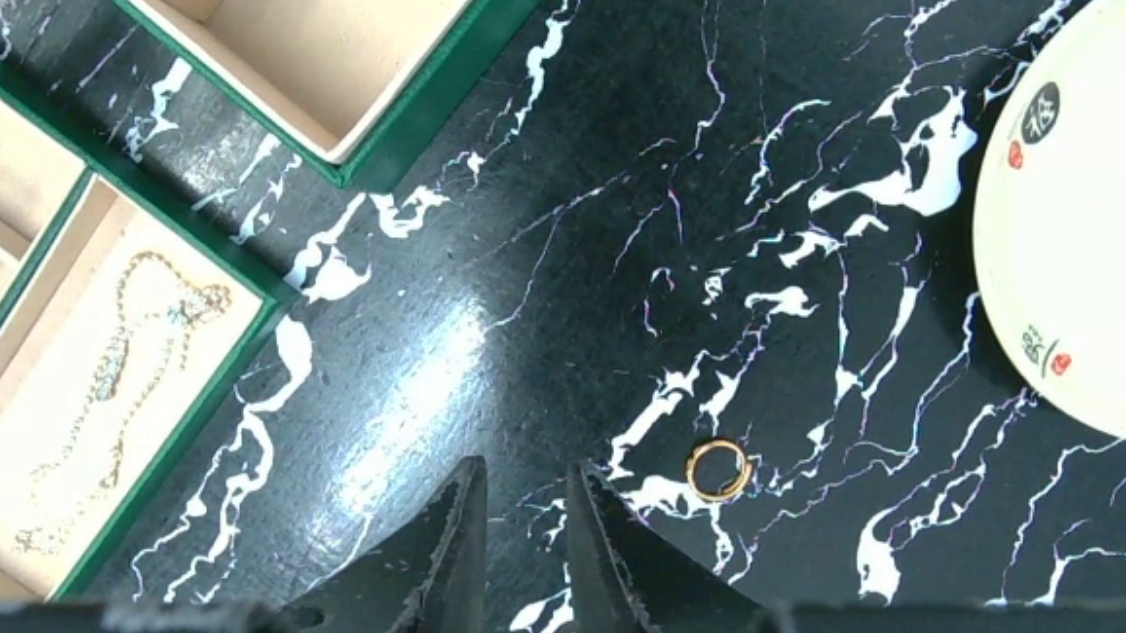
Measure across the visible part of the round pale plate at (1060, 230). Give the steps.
Actual span ~ 11.4 cm
Edge pixels: (1061, 32), (1061, 408)
Span in the image = 408 - 32 = 376 px
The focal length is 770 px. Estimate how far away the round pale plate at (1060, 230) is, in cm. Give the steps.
Depth = focal length * actual span / span in the image = 770 * 11.4 / 376 = 23.3 cm
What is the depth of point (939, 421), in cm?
26.2
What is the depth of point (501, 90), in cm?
24.2
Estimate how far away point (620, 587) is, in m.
0.087
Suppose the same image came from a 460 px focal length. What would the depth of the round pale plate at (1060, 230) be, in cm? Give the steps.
Depth = focal length * actual span / span in the image = 460 * 11.4 / 376 = 13.9 cm
